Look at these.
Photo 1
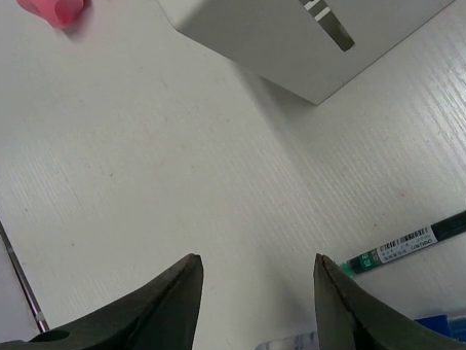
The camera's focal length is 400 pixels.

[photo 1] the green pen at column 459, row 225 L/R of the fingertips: Right
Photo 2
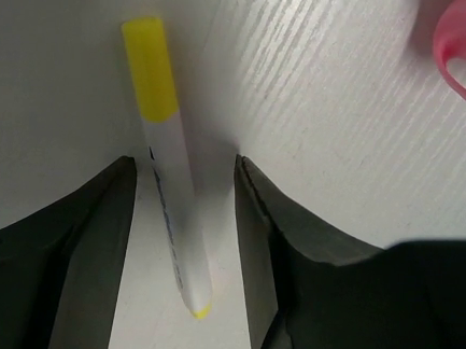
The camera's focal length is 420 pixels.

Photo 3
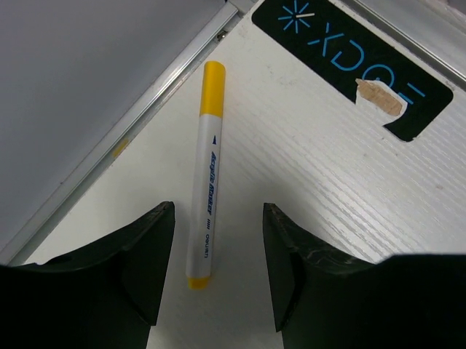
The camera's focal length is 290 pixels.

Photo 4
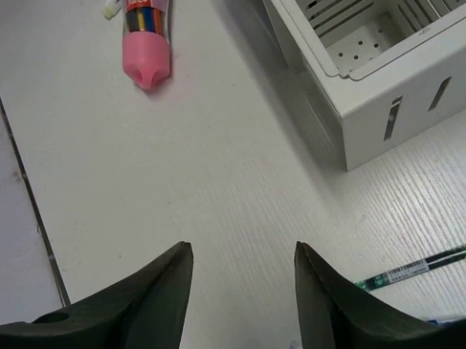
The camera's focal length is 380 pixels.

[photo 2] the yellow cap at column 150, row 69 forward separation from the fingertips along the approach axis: 10 mm
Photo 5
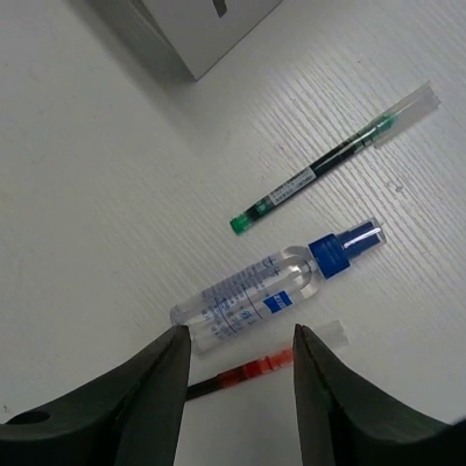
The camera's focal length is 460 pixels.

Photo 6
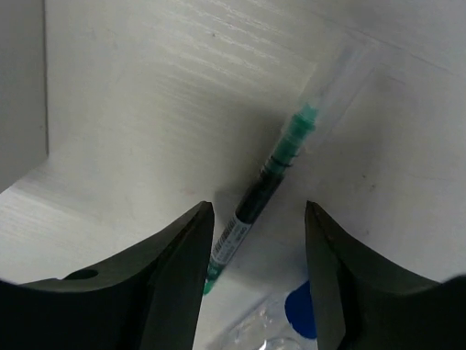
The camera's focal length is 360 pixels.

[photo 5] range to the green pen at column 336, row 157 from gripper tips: 160 mm
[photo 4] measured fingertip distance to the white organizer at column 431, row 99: 157 mm
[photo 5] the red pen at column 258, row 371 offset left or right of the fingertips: 5 mm right
